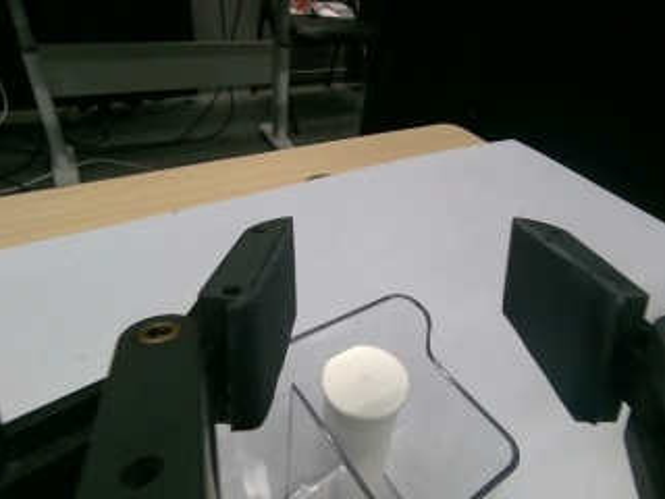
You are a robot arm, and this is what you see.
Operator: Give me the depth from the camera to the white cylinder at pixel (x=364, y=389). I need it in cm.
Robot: 13.1 cm
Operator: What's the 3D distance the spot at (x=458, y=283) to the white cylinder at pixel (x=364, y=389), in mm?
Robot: 199 mm
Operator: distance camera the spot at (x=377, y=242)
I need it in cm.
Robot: 34.1 cm
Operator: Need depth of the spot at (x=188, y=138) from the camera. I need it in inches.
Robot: 71.9 in
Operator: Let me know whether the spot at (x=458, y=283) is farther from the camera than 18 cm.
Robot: yes
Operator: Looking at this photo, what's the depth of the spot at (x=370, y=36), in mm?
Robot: 1704 mm
